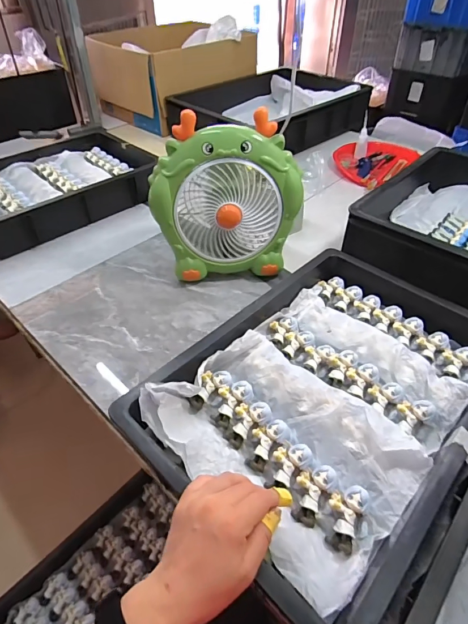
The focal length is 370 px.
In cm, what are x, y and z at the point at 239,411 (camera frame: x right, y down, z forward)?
(0.7, 12.3, 46.2)

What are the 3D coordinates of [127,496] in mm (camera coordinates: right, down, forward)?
(-274, 477, 967)

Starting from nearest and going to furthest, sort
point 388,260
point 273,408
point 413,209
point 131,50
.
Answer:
point 273,408 → point 388,260 → point 413,209 → point 131,50

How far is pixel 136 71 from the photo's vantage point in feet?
4.065

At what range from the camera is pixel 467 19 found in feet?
5.509

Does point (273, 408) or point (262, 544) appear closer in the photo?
point (262, 544)

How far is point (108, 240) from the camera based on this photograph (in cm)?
82.8

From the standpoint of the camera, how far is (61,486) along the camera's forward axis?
1.698 metres

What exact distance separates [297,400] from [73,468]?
1634 millimetres

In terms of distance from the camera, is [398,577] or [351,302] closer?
[398,577]

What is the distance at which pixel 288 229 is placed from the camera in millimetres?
669

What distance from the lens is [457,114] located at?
70.17 inches

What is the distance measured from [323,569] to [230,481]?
0.399 ft

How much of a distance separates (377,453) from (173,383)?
243 millimetres

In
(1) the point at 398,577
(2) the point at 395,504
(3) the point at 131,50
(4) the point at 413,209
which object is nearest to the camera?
(1) the point at 398,577

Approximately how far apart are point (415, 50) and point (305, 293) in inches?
77.11

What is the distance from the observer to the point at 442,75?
1.810m

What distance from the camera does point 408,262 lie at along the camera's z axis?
0.633 metres

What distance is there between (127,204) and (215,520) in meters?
0.772

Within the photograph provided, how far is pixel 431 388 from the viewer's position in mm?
481

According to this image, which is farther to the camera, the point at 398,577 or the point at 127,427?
the point at 127,427

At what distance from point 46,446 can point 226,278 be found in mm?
1499

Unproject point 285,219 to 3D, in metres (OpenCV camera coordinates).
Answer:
(0.090, -0.162, 0.659)
